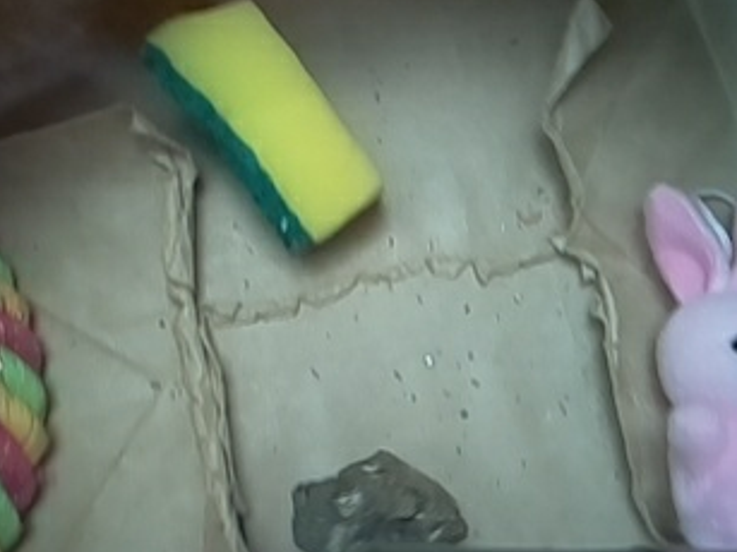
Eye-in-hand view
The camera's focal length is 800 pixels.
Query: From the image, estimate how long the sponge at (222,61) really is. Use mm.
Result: 63 mm
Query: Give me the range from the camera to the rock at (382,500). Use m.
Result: 0.209 m
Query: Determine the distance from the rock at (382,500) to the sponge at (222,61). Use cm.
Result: 11.8 cm
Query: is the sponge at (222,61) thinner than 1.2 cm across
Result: no
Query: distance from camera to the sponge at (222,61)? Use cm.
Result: 18.6 cm
